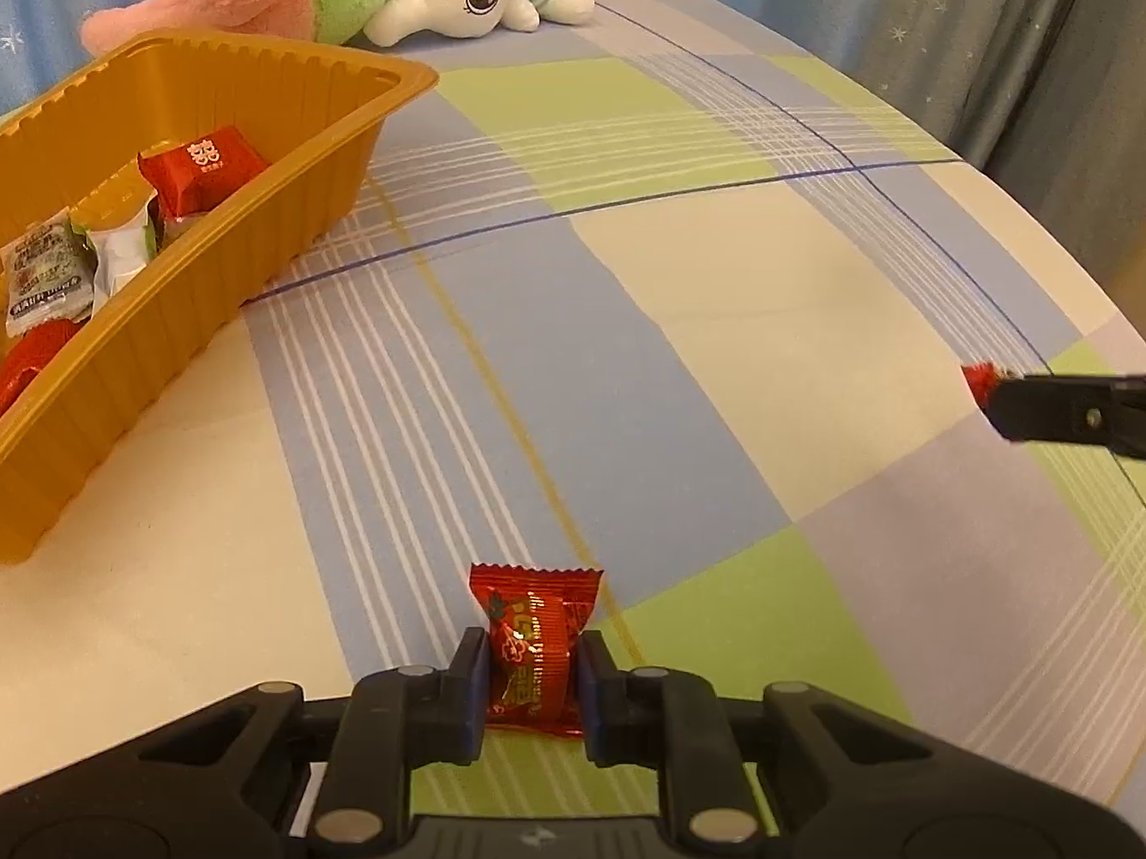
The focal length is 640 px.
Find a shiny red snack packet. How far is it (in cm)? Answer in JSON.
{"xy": [536, 612], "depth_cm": 15.1}
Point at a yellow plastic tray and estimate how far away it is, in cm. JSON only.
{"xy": [312, 105], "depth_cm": 24.4}
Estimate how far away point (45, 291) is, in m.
0.199
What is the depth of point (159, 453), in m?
0.197
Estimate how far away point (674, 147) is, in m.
0.323
